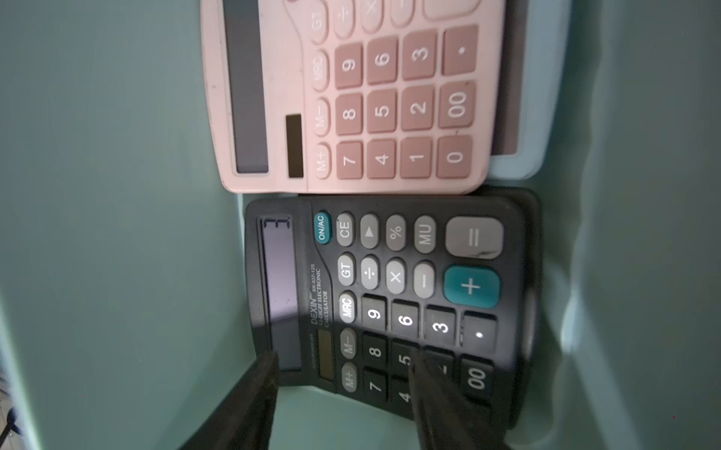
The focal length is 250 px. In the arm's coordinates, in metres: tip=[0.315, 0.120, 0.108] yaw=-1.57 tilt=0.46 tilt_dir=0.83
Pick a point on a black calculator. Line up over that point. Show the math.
Black calculator: pixel (376, 277)
Spot straight below the gripper: (375, 309)
Offset right in the image ≈ 0.000 m
Offset up in the image ≈ 0.017 m
Image right, in the arm's axes = (cos(yaw), sin(yaw)) = (cos(-1.57), sin(-1.57)) = (0.001, -1.000)
Image up, in the arm's axes = (-sin(yaw), cos(yaw)) = (1.000, 0.001)
Move = offset right * image right + offset up * image up = 0.000 * (0.001, -1.000) + 0.017 * (1.000, 0.001) = (0.017, 0.000) m
Goal = tip + move = (0.315, 0.120) + (0.017, 0.000) = (0.332, 0.120) m
Length of the move = sqrt(0.017^2 + 0.000^2) = 0.017 m
Lined up already (within 0.02 m)? 0.017 < 0.02, so yes
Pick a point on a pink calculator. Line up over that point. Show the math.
Pink calculator: pixel (351, 89)
Spot straight below the gripper: (375, 309)
Offset right in the image ≈ -0.013 m
Offset up in the image ≈ 0.103 m
Image right, in the arm's axes = (cos(yaw), sin(yaw)) = (cos(-1.57), sin(-1.57)) = (0.001, -1.000)
Image up, in the arm's axes = (-sin(yaw), cos(yaw)) = (1.000, 0.001)
Move = offset right * image right + offset up * image up = -0.013 * (0.001, -1.000) + 0.103 * (1.000, 0.001) = (0.103, 0.013) m
Goal = tip + move = (0.315, 0.120) + (0.103, 0.013) = (0.418, 0.133) m
Length of the move = sqrt(0.103^2 + 0.013^2) = 0.104 m
Lined up already (within 0.02 m)? 0.104 >= 0.02, so no
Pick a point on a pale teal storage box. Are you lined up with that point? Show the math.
Pale teal storage box: pixel (126, 338)
Spot straight below the gripper: (375, 309)
Offset right in the image ≈ -0.095 m
Offset up in the image ≈ 0.000 m
Image right, in the arm's axes = (cos(yaw), sin(yaw)) = (cos(-1.57), sin(-1.57)) = (0.001, -1.000)
Image up, in the arm's axes = (-sin(yaw), cos(yaw)) = (1.000, 0.001)
Move = offset right * image right + offset up * image up = -0.095 * (0.001, -1.000) + 0.000 * (1.000, 0.001) = (0.000, 0.095) m
Goal = tip + move = (0.315, 0.120) + (0.000, 0.095) = (0.315, 0.215) m
Length of the move = sqrt(0.000^2 + 0.095^2) = 0.095 m
Lined up (within 0.02 m)? 0.095 >= 0.02, so no
